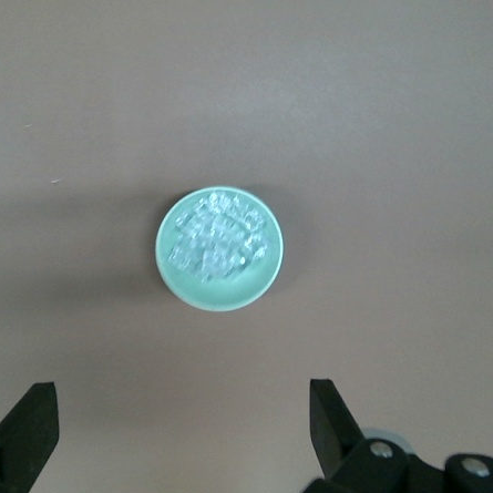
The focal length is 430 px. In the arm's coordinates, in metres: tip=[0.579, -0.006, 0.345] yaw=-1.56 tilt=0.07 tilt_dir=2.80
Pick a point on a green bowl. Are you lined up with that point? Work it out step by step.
Green bowl: at (267, 279)
Where the gripper would land: (205, 234)
Offset right in the image: about 0.067 m
Offset up in the image: about -0.046 m
Image right, in the arm's axes = (cos(yaw), sin(yaw)) = (cos(-1.56), sin(-1.56)) = (0.011, -1.000)
Image up, in the arm's axes = (-sin(yaw), cos(yaw)) = (1.000, 0.011)
Move = offset right * image right + offset up * image up = 0.067 * (0.011, -1.000) + (-0.046) * (1.000, 0.011) = (-0.045, -0.068) m
Goal = tip + move = (0.579, -0.006) + (-0.045, -0.068) = (0.534, -0.074) m
Length of the move = sqrt((-0.045)^2 + (-0.068)^2) = 0.082 m
Lined up (within 0.02 m)? 0.082 >= 0.02, so no
